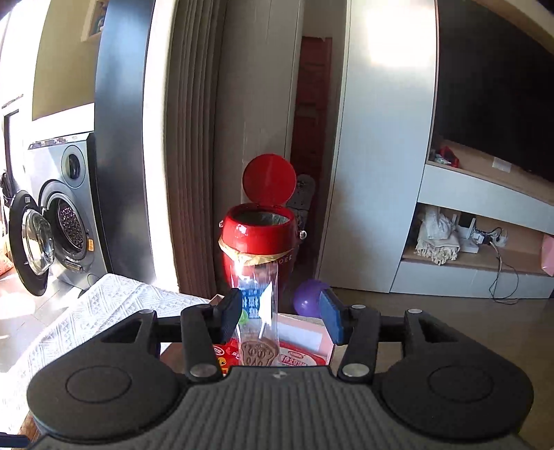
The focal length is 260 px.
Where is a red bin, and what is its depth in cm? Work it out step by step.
Pixel: (260, 230)
Opposite edges: (225, 216), (297, 226)
Apparent size = √((297 − 225)² + (226 − 216)²) = 73 px
Actual size ≈ 22.9 cm
Depth = focal length × actual size ÷ apparent size = 260 × 22.9 ÷ 73 = 81.6 cm
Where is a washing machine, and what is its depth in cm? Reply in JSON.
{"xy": [70, 217], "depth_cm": 99.5}
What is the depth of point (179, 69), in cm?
58.7
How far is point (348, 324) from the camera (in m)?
0.093
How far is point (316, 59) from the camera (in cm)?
119.1
